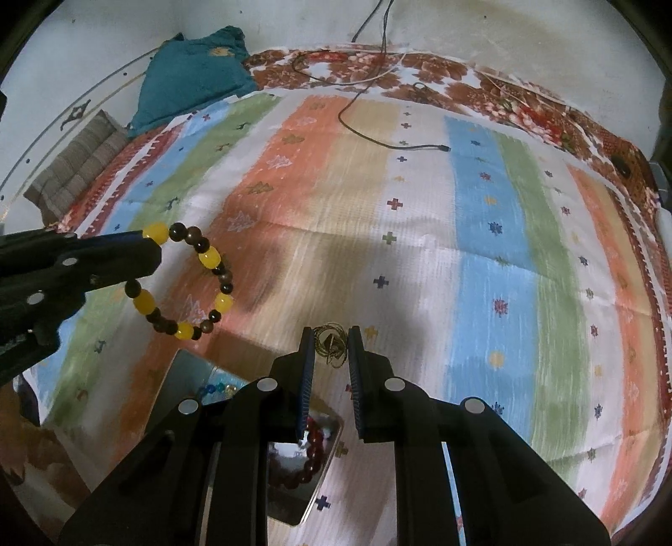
Identify whichever of pixel (520, 140) and pixel (344, 308) lies farther from the camera.
pixel (520, 140)
How far away from the viewer does pixel (127, 226) sit? In centimetres, please.
33.7 cm
What's the 3D distance pixel (344, 308) to pixel (539, 292)? In centimetres, please.
24.7 cm
From where the camera is, is pixel (124, 176) the more distant one compared to pixel (539, 292)? Answer yes or no.
yes
Check whether pixel (498, 198) lies at a greater depth than pixel (295, 107). Answer yes or no.
no
